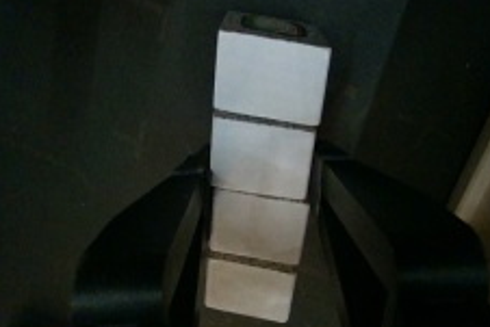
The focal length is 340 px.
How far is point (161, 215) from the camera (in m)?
0.090
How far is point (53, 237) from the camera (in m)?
0.190
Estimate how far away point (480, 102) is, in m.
0.152
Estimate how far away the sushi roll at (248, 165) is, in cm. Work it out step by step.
Physical span ≈ 3.6 cm
Edges: (210, 160), (309, 174)
Span in pixels = sqrt((309 - 210)^2 + (174 - 160)^2) = 100 px
Distance = focal length * physical span / span in pixels = 340 * 3.6 / 100 = 12.2 cm
